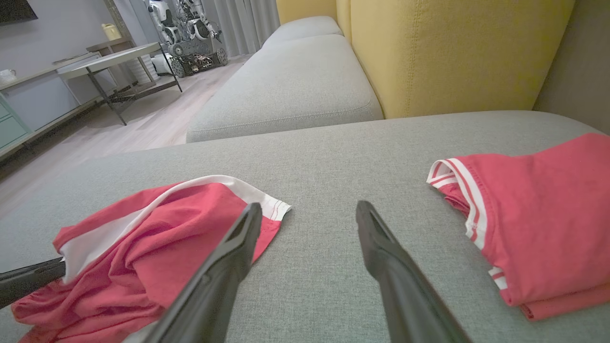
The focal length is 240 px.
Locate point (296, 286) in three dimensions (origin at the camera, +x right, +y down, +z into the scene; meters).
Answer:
(-0.008, 0.086, 0.210)

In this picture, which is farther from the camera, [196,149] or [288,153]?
[196,149]

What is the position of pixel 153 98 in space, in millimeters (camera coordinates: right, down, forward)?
(-1554, -940, 2368)

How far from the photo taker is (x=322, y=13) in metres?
2.33

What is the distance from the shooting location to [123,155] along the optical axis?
1.702 ft

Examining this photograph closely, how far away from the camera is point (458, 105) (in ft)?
1.62

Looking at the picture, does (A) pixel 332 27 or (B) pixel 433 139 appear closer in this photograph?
(B) pixel 433 139

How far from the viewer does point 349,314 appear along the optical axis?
7.41 inches

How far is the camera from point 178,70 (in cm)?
292.8

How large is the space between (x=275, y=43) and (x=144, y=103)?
5.371 feet

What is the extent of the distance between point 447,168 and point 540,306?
14.8 centimetres

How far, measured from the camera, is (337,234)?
0.790 feet

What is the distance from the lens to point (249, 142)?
17.55 inches

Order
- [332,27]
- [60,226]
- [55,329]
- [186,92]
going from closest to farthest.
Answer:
[55,329] → [60,226] → [332,27] → [186,92]

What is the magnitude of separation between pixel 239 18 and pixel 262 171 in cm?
373.2

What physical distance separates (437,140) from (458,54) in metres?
0.23

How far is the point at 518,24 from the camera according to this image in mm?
394

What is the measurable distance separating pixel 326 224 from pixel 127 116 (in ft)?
8.20

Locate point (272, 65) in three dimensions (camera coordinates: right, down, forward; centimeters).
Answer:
(-13.0, -49.5, 92.5)

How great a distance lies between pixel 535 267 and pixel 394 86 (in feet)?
1.60

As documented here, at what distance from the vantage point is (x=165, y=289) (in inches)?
7.04

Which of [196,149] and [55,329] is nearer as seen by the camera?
[55,329]

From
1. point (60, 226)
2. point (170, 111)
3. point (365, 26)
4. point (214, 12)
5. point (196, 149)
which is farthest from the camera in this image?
point (214, 12)
